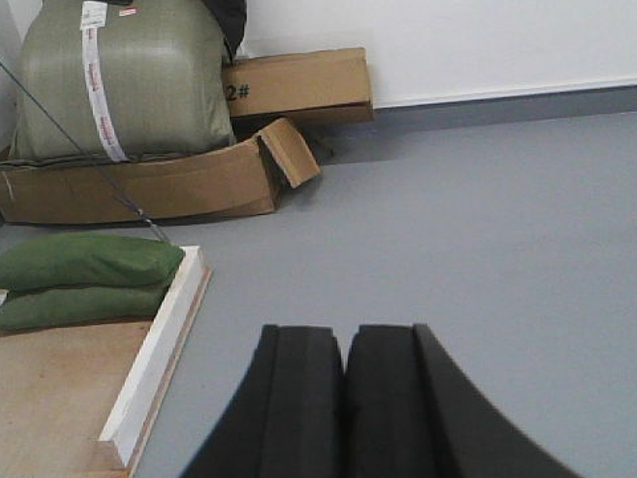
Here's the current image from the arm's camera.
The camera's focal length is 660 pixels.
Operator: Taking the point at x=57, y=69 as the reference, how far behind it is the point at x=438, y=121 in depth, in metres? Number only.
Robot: 0.5
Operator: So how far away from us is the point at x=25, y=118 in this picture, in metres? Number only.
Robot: 1.9
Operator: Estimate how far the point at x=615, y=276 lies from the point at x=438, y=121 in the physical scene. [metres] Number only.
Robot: 1.0
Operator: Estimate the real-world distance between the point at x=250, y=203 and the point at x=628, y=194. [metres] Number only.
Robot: 1.1
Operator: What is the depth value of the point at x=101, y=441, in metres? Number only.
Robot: 1.2
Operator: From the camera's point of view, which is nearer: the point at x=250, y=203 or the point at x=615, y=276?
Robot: point at x=615, y=276
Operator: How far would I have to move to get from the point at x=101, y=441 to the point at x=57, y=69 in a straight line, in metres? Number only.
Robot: 1.1
